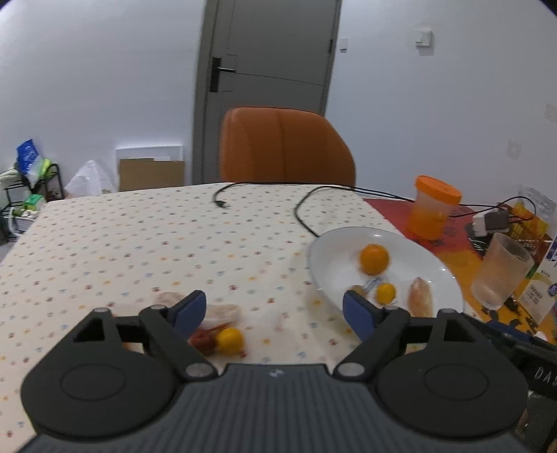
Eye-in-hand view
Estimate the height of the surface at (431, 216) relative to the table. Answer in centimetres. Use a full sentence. Relative to the table, the height of the surface at (431, 216) is 4.7cm.
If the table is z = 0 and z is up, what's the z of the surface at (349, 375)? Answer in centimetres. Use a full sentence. The surface at (349, 375) is 15.2cm above the table.
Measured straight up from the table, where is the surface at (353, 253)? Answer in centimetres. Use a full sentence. Relative to the table, the height of the surface at (353, 253) is 1.5cm.
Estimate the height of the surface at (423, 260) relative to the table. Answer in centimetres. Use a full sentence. Measured up from the table, the surface at (423, 260) is at 2.9cm.
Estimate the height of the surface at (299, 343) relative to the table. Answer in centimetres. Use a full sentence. The surface at (299, 343) is 0.0cm above the table.
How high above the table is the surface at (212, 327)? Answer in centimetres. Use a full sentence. Measured up from the table, the surface at (212, 327) is at 1.5cm.
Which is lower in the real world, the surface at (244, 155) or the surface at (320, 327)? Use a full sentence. Of the surface at (244, 155) and the surface at (320, 327), the surface at (320, 327) is lower.
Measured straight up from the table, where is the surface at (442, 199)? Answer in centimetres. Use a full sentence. Measured up from the table, the surface at (442, 199) is at 8.9cm.
